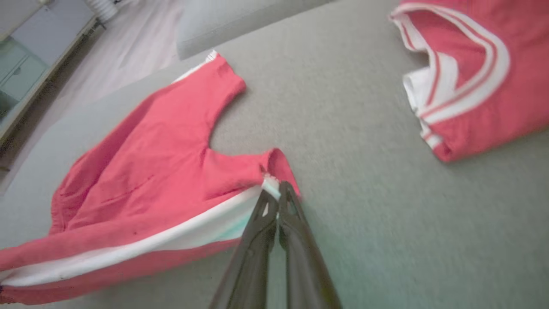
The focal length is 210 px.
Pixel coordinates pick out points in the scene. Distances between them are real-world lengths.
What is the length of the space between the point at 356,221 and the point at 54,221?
1.178 feet

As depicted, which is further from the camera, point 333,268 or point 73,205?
point 73,205

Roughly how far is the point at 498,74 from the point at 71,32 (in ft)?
10.616

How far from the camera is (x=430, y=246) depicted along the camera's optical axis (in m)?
0.156

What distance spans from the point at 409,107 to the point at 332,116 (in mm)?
72

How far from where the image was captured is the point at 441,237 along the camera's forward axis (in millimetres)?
156

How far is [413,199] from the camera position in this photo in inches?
6.69

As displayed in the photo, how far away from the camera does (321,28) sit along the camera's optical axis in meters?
0.305

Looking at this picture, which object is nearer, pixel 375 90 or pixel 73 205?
pixel 375 90

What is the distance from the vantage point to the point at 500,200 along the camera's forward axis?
152mm

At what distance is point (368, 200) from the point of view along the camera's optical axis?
0.589 feet

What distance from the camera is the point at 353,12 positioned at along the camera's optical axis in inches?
11.95

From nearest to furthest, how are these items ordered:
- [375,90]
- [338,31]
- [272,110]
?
[375,90], [272,110], [338,31]

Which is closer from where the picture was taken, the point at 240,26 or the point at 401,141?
the point at 401,141

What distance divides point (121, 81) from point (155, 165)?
1.663m

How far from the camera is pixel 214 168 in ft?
0.718

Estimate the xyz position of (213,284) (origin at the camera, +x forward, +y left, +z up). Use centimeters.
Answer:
(19.6, 5.7, -10.5)

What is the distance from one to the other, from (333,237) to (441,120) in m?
0.132

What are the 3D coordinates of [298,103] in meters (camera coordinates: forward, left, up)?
(0.243, -0.027, 0.079)

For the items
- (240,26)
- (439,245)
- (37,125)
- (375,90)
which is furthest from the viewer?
(37,125)

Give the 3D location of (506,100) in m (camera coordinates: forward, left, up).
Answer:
(0.156, -0.182, 0.056)

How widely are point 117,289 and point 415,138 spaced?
13.44 inches

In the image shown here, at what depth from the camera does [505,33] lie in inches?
7.04
